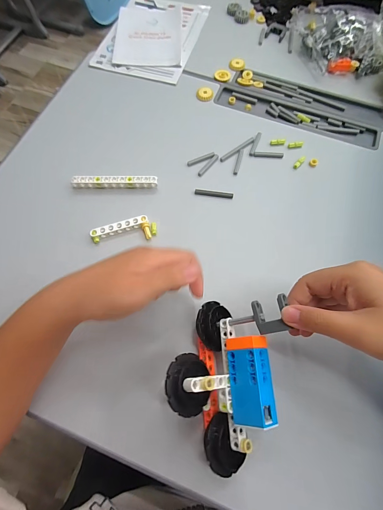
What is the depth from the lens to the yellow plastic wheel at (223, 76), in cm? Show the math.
Edge pixels: (213, 76), (231, 76)
Actual size across the line of sight ≈ 2.7 cm
Apparent size = 231 - 213 = 18 px
Focal length ≈ 280 px
Distance from the camera = focal length · actual size / apparent size = 280 · 2.7 / 18 = 42.0 cm
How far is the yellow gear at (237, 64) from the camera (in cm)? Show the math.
Edge pixels: (228, 64), (245, 64)
Actual size across the line of sight ≈ 2.6 cm
Apparent size = 245 - 228 = 17 px
Distance from the camera = focal length · actual size / apparent size = 280 · 2.6 / 17 = 42.8 cm
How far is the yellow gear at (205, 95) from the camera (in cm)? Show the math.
Edge pixels: (195, 94), (213, 94)
Actual size across the line of sight ≈ 2.6 cm
Apparent size = 213 - 195 = 18 px
Distance from the camera = focal length · actual size / apparent size = 280 · 2.6 / 18 = 40.4 cm
